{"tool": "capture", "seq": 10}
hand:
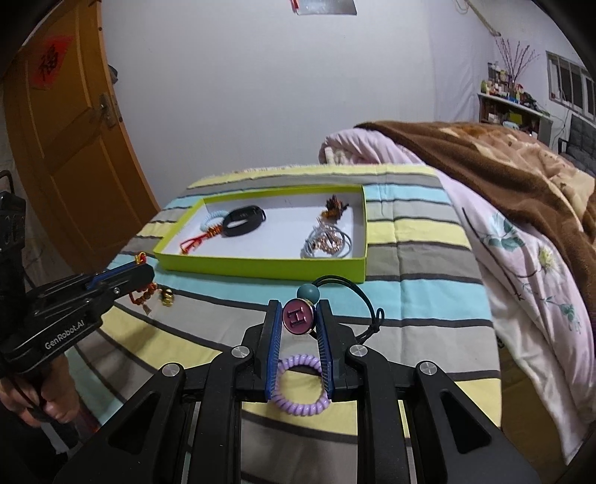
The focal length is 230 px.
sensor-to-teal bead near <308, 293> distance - 129 millimeters
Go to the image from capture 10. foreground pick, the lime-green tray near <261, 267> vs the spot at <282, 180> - the lime-green tray near <261, 267>
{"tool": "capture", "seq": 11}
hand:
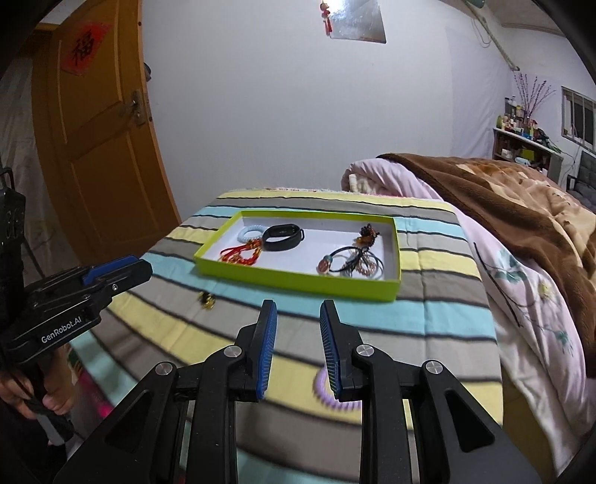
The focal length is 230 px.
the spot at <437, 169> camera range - 618 millimeters
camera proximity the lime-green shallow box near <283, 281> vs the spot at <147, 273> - the spot at <147, 273>
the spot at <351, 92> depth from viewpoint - 1145 millimeters
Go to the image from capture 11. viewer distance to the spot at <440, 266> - 277 millimeters
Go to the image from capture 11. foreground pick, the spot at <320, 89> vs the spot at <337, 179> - the spot at <320, 89>
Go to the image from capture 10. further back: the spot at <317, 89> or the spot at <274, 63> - the spot at <317, 89>
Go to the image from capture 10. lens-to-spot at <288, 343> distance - 188 millimeters
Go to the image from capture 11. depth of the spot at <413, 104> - 1211 millimeters
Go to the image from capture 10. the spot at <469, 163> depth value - 449 millimeters
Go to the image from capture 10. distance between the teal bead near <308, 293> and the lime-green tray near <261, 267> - 116 millimeters
